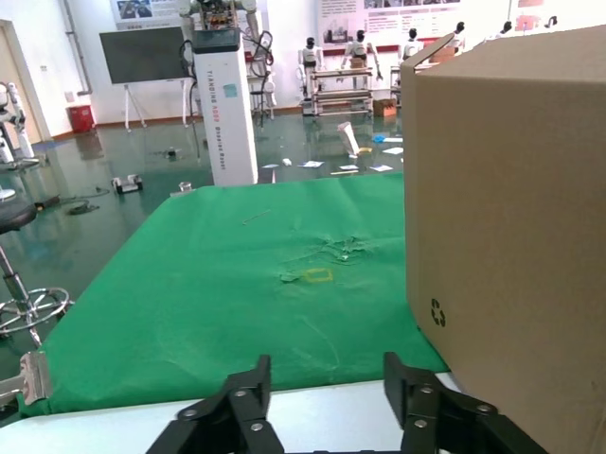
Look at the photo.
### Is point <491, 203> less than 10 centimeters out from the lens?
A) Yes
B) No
B)

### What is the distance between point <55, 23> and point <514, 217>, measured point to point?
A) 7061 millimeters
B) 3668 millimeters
A)

